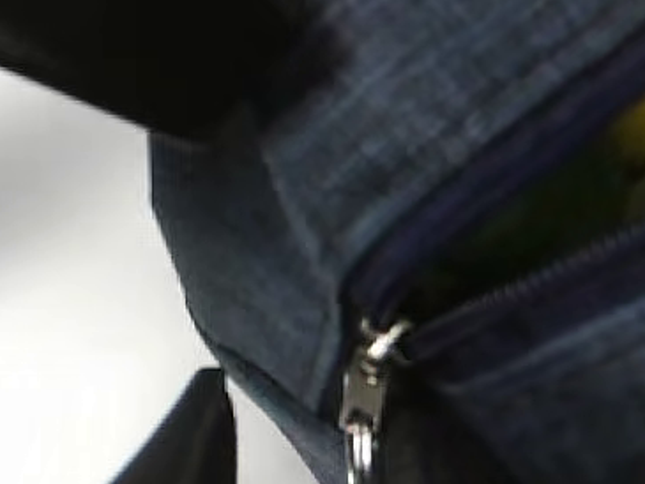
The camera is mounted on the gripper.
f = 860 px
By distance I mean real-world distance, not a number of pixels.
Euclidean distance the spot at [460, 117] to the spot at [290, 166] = 18 mm
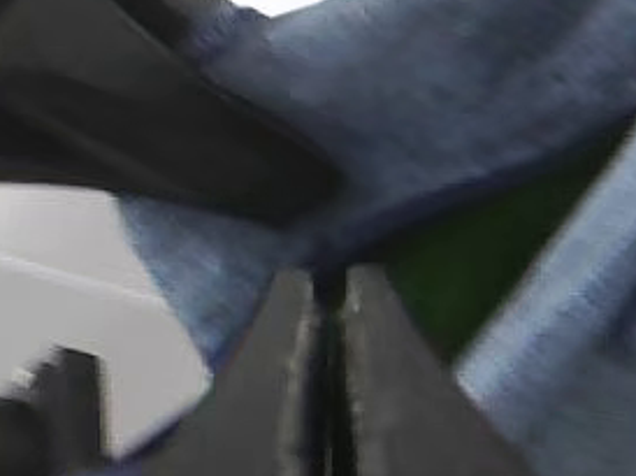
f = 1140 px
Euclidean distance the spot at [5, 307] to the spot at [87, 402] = 503 mm
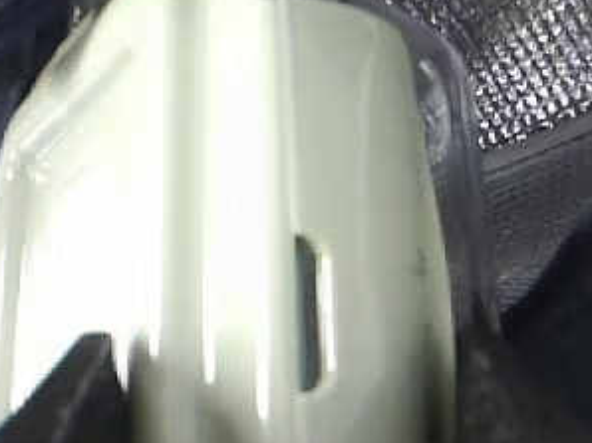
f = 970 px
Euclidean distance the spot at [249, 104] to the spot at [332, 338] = 27 mm
